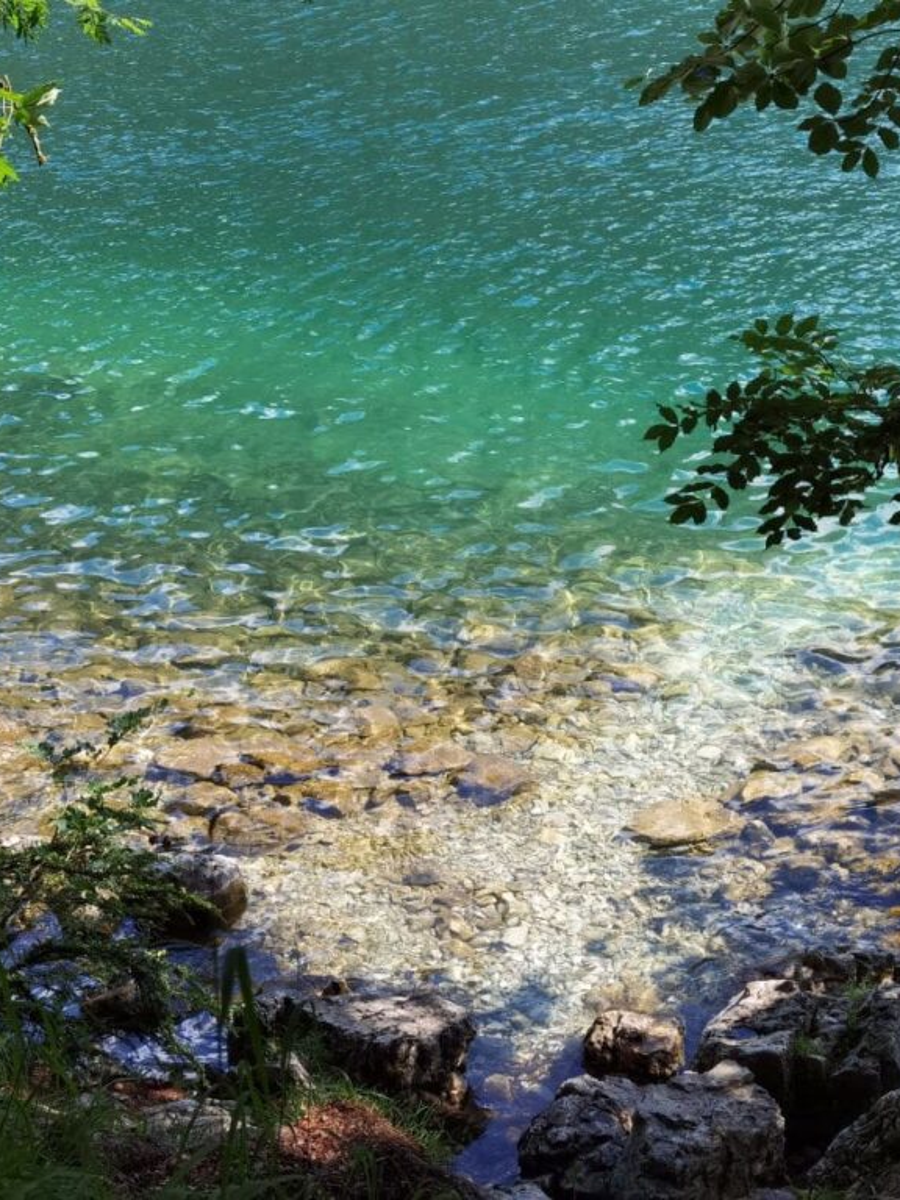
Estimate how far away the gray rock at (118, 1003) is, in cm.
599.6
